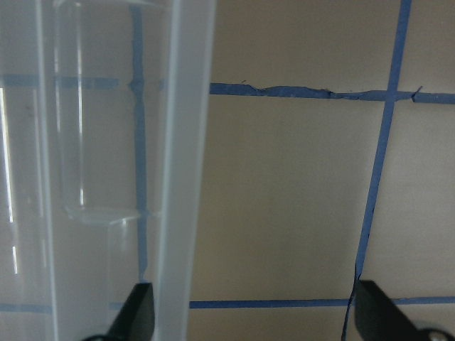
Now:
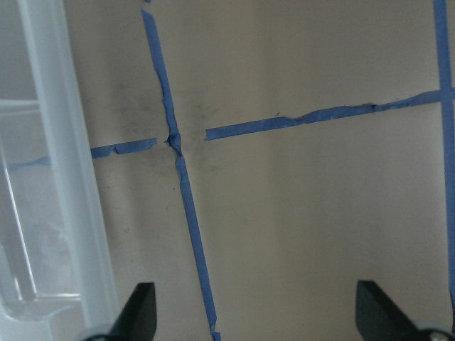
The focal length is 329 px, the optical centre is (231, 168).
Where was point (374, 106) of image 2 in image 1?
[330, 93]
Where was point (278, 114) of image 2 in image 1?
[244, 82]
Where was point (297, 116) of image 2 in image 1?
[261, 88]
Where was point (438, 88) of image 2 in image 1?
[385, 89]
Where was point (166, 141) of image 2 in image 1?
[129, 85]
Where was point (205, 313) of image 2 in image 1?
[138, 260]
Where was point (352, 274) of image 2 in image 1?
[280, 240]
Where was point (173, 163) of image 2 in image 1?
[132, 108]
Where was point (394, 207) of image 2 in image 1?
[327, 187]
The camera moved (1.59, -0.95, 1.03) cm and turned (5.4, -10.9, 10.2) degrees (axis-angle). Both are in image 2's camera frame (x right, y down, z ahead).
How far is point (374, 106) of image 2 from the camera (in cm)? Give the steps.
Match in image 1: (330, 93)
Lens distortion: small
With the camera's turn undone = (330, 93) rotated by (-5.4, 10.9, -10.2) degrees = (387, 98)
Shift in x = 387 - 374 = 13 px
Pixels from centre = 387 - 231 = 156 px
Depth = (focal length * move right - pixels from centre * move ahead) / shift = (329 * 1.59 - 156 * 1.03) / 13 = (523.11 - 160.68) / 13 = 362.43 / 13 = 27.9 cm
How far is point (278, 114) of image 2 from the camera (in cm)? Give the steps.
Match in image 1: (244, 82)
Lens distortion: small
With the camera's turn undone = (244, 82) rotated by (-5.4, 10.9, -10.2) degrees = (294, 106)
Shift in x = 294 - 278 = 16 px
Pixels from centre = 294 - 231 = 63 px
Depth = (focal length * move right - pixels from centre * move ahead) / shift = (329 * 1.59 - 63 * 1.03) / 16 = (523.11 - 64.89) / 16 = 458.22 / 16 = 28.6 cm
